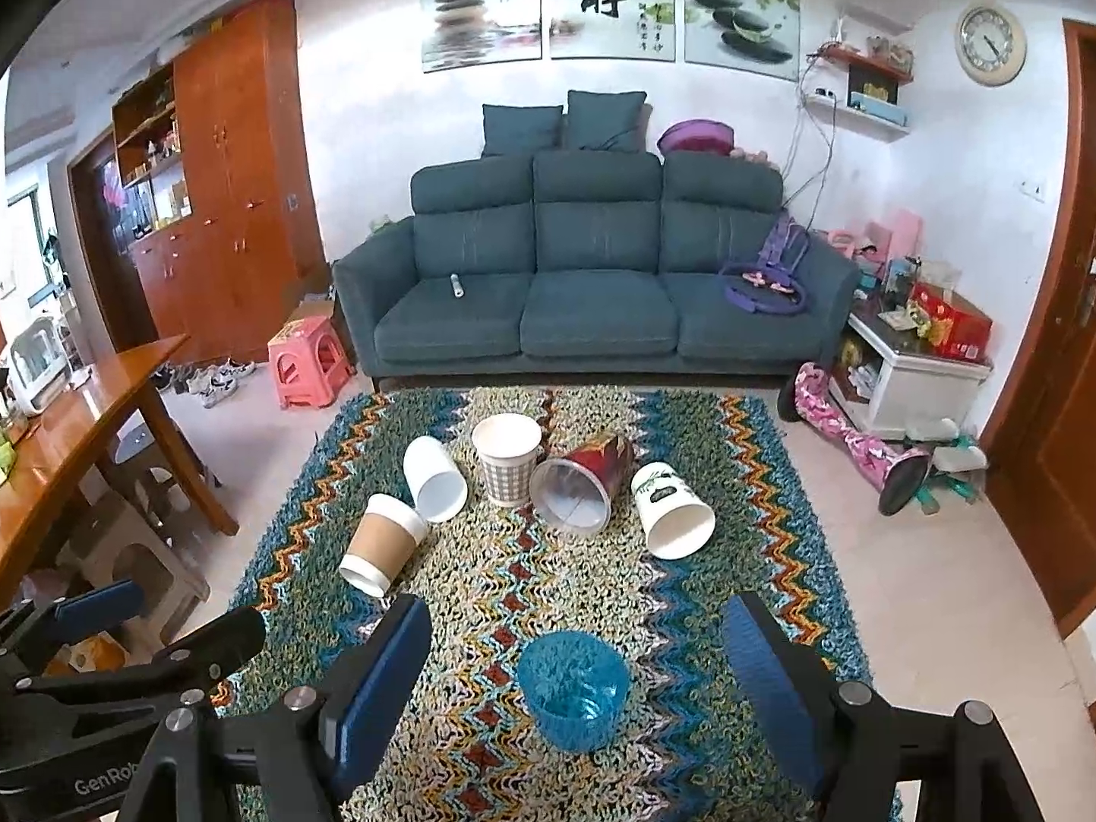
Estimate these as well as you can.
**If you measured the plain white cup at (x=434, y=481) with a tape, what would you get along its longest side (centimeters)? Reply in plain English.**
Around 9.7cm, longest side.

